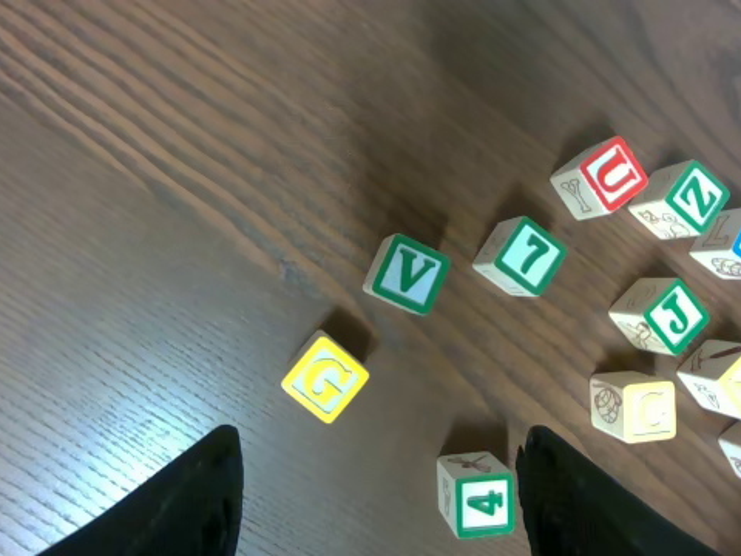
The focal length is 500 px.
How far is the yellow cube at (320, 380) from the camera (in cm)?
22.8
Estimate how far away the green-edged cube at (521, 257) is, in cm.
25.0
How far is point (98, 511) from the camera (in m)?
0.241
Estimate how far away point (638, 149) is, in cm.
28.9
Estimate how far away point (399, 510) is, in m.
0.265
